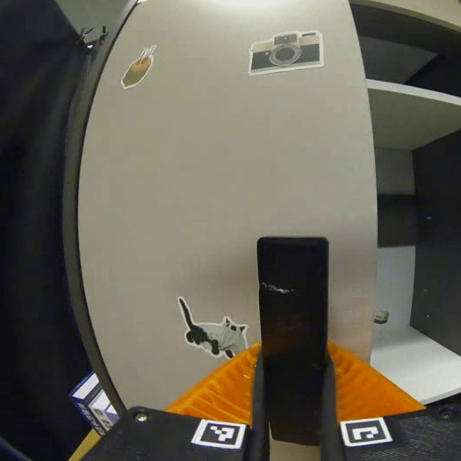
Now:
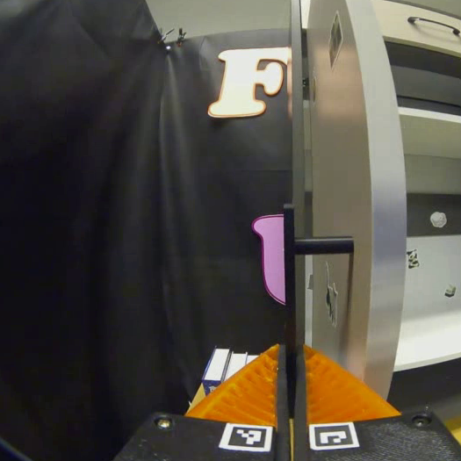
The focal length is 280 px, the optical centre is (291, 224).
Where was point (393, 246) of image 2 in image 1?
moved
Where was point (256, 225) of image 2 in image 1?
hidden
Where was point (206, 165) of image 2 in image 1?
hidden
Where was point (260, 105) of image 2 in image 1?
hidden
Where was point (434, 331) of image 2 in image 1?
hidden
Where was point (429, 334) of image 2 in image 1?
hidden
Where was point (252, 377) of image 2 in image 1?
on the gripper
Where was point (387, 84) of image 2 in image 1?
moved
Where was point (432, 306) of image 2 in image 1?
hidden
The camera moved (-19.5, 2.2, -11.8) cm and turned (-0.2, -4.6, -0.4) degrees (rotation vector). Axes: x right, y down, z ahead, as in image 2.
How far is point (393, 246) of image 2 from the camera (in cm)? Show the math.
Match in image 1: it moved, so can't triangulate
Depth ~ 11.0 cm
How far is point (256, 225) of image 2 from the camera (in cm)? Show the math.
Match in image 1: hidden, so can't triangulate
Depth ~ 76.4 cm
